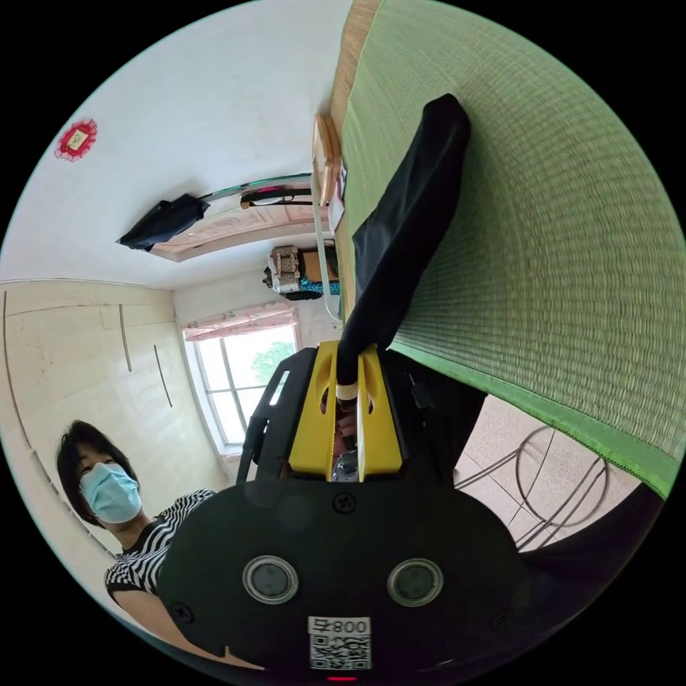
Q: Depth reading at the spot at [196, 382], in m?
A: 3.55
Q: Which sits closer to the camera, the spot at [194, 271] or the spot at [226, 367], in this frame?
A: spot at [194, 271]
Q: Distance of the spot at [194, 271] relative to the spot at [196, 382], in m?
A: 2.32
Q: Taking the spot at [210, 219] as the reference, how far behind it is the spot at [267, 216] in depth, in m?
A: 0.32
